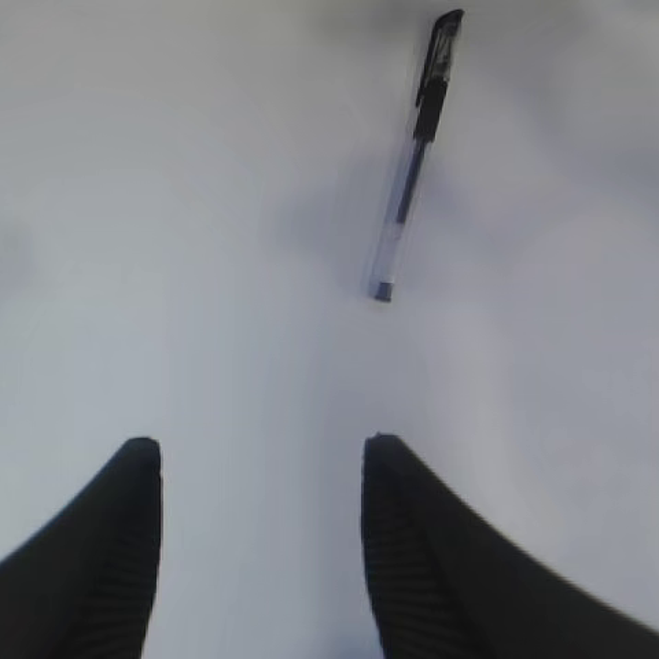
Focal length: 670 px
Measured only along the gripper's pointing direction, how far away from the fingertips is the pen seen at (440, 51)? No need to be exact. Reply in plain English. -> 10 inches in the pointing direction.
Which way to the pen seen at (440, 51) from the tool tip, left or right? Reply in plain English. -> It's right for the pen seen at (440, 51).
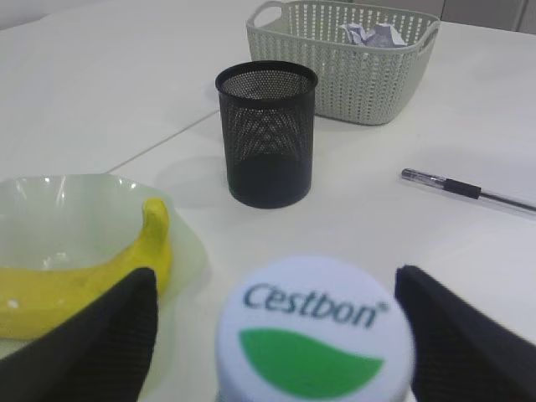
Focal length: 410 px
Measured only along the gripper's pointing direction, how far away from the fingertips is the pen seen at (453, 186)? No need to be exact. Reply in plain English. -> 10 inches in the pointing direction.
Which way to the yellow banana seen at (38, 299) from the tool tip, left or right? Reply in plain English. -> It's left for the yellow banana seen at (38, 299).
